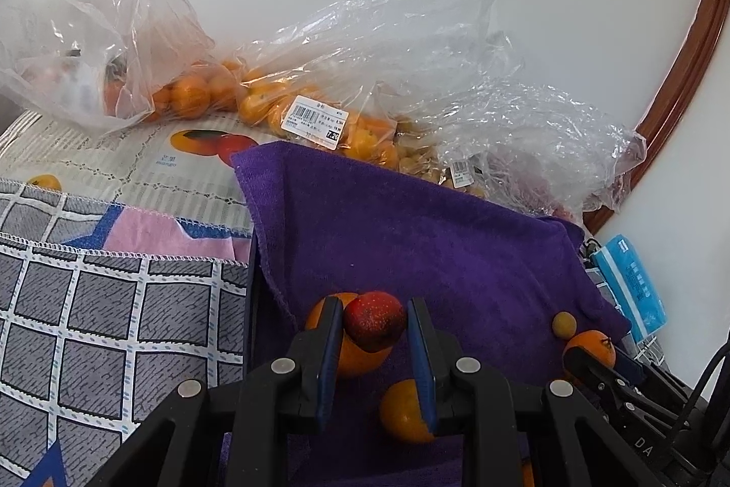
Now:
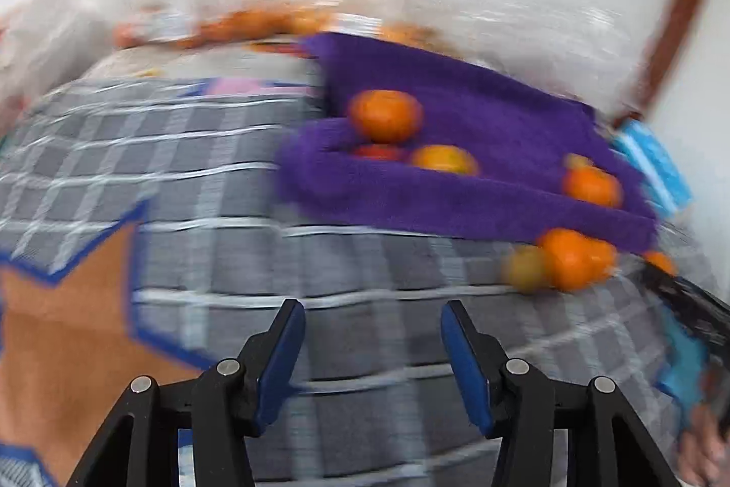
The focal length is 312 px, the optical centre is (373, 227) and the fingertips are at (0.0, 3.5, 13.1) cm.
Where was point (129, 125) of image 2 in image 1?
[7, 282]
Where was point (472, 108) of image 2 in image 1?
[446, 250]
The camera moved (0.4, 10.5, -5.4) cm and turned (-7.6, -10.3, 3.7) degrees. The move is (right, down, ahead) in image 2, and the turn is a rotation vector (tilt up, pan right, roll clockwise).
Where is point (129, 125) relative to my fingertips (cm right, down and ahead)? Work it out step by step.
In image 1: (7, 282)
Lens distortion: too large to triangulate
Depth ≈ 16.6 cm
Right of the camera ≈ -17.8 cm
Down from the camera ≈ -7.4 cm
Offset = (right, down, depth) - fingertips = (-17.8, -7.4, 16.6) - (0.0, 3.5, 13.1) = (-17.8, -10.9, 3.5) cm
Is that point where the fingertips would close? no
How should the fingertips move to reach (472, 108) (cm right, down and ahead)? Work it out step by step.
In image 1: (446, 250)
Lens distortion: too large to triangulate
Depth ≈ 28.9 cm
Right of the camera ≈ 10.0 cm
Down from the camera ≈ -12.1 cm
Offset = (right, down, depth) - fingertips = (10.0, -12.1, 28.9) - (0.0, 3.5, 13.1) = (10.0, -15.6, 15.8) cm
Is that point where the fingertips would close? no
